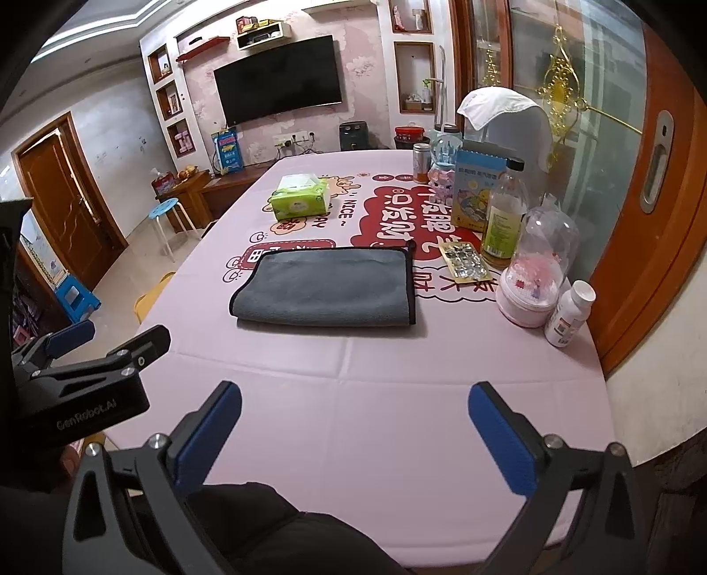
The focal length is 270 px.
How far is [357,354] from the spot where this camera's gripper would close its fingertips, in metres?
0.243

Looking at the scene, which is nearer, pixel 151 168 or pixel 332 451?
pixel 332 451

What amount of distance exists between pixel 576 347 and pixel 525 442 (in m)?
0.396

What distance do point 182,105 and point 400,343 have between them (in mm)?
2923

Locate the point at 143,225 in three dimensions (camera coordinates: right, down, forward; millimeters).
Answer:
(-2826, -1050, 2674)

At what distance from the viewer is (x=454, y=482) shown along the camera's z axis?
24.0 cm

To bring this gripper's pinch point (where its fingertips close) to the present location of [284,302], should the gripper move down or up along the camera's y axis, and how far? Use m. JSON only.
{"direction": "up", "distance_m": 0.039}

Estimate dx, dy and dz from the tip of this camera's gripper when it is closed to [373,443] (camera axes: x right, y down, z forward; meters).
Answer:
(0.020, 0.126, 0.156)

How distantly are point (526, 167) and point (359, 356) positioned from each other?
1.985 ft

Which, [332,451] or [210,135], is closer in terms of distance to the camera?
[332,451]

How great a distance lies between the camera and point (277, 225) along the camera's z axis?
2.076ft

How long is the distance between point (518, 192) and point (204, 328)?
1.919 ft

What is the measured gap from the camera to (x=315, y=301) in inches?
16.65

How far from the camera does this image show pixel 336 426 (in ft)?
0.997

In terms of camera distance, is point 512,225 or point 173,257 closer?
point 512,225

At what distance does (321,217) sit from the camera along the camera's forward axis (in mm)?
627

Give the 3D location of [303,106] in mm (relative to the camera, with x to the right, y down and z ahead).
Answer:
(-432, -1634, 1778)

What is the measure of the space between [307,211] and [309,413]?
18.87 inches

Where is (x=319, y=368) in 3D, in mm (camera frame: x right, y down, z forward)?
(-50, 88, 362)

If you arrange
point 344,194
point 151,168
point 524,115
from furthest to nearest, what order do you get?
point 151,168 > point 344,194 > point 524,115

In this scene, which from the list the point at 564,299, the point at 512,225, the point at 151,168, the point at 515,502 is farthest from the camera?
the point at 151,168

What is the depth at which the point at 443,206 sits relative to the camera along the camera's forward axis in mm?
614

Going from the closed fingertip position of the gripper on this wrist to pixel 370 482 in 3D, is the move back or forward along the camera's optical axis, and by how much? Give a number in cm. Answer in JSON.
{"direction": "forward", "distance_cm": 12.5}

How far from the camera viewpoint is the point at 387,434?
291mm

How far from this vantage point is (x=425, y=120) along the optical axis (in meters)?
1.712

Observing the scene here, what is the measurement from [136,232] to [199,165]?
142.3 cm

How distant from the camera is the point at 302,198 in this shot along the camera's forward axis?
0.600 metres
